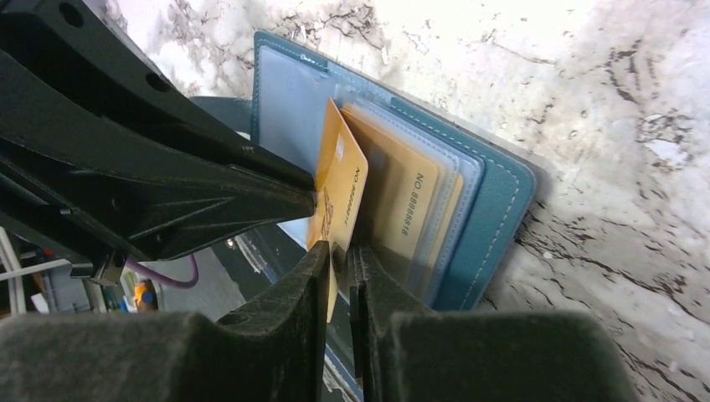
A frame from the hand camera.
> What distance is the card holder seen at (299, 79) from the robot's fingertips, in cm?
8.1 centimetres
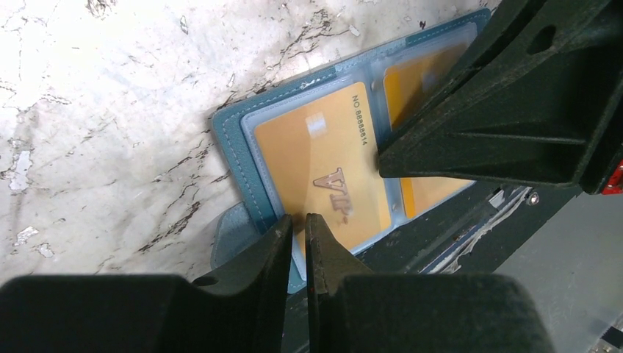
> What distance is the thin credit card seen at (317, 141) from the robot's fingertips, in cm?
3.7 centimetres
